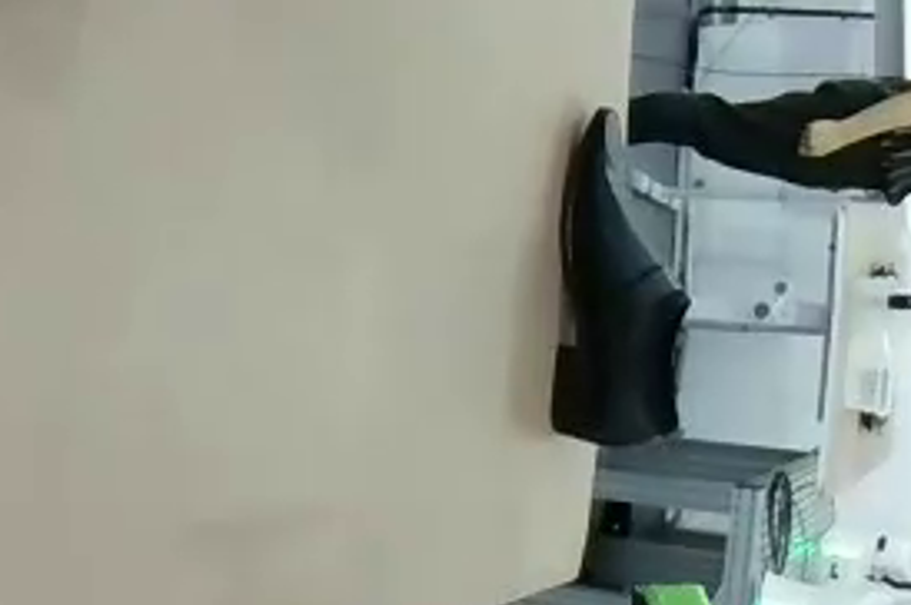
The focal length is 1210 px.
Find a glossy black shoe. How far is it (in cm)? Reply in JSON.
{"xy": [620, 357], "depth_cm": 93.4}
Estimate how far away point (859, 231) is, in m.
2.49
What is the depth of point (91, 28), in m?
0.51
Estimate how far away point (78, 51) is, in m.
0.50
